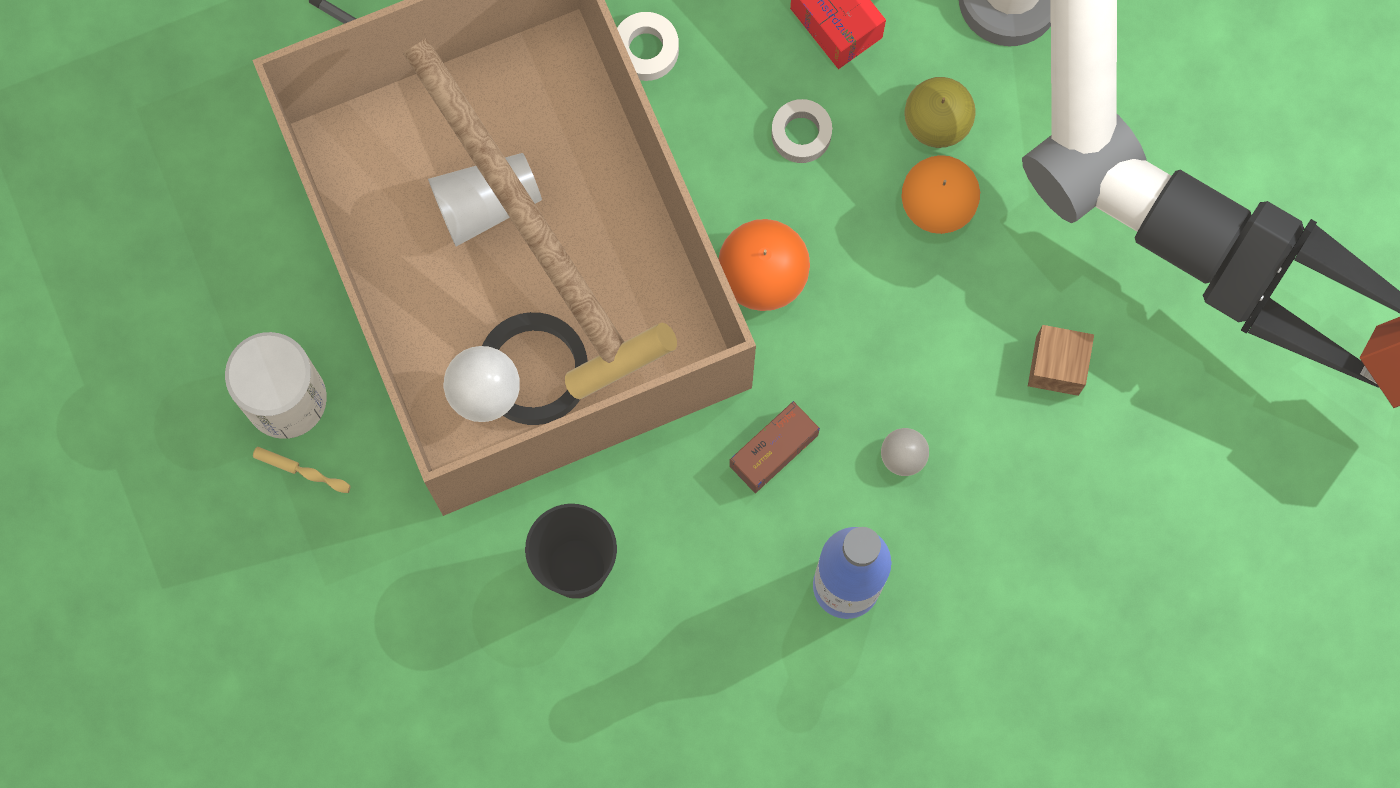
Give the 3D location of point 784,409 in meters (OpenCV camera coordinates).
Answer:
(0.075, 0.014, 2.384)

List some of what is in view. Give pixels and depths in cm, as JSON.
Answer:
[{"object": "box", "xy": [774, 447], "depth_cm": 237.7}, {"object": "hammer", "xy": [540, 238], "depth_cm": 232.5}]

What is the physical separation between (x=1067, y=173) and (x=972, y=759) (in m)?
0.52

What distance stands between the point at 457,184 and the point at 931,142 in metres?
0.43

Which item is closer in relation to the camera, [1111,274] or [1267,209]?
[1267,209]

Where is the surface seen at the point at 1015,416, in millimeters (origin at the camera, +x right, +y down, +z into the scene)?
(284, 20, 2420)

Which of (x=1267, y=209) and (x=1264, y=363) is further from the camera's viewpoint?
(x=1264, y=363)

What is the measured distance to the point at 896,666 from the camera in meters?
2.37

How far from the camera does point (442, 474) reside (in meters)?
2.23

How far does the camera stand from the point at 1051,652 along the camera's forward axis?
2375 mm

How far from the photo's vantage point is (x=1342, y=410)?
7.944 ft

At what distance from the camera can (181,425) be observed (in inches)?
95.17

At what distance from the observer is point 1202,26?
8.194ft

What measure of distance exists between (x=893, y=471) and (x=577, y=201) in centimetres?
38.2

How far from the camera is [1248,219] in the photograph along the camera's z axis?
2.25 meters

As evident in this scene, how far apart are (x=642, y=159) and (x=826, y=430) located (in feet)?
0.99

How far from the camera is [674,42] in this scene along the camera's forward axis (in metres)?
2.47
